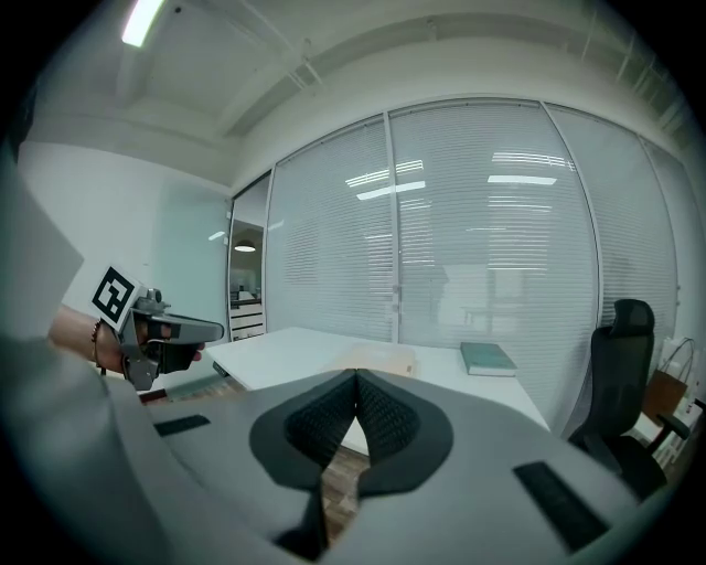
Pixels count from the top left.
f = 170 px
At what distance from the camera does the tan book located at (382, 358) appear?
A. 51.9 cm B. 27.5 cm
A. 51.9 cm
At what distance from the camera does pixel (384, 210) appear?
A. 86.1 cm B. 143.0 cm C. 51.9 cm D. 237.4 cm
A. 86.1 cm
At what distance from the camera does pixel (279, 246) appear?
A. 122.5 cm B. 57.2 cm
A. 122.5 cm
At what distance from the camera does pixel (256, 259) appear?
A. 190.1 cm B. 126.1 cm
A. 190.1 cm
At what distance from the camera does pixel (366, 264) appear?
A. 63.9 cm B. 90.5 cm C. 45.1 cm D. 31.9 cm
B. 90.5 cm
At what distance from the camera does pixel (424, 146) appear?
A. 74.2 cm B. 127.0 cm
A. 74.2 cm
